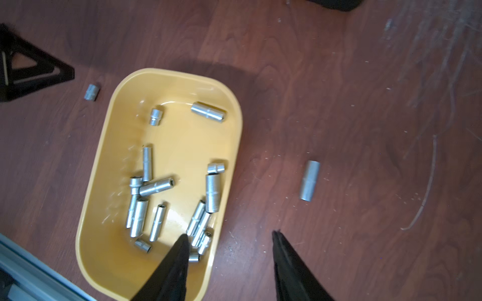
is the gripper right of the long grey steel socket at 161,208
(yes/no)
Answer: Yes.
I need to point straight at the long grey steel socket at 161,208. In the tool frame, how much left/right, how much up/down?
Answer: Move the gripper 105 millimeters left and 89 millimeters down.
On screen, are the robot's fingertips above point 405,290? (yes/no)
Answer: Yes.
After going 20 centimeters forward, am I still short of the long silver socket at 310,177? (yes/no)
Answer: No.
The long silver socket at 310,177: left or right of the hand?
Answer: Easy: right.
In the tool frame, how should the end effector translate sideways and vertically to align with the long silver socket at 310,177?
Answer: In the tool frame, pointing the fingers straight at the long silver socket at 310,177 calls for a shift of 94 millimeters right and 37 millimeters down.
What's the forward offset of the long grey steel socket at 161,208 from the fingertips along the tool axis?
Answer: 115 millimeters in the pointing direction.
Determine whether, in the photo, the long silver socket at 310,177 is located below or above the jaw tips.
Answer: The long silver socket at 310,177 appears above the jaw tips in the photo.
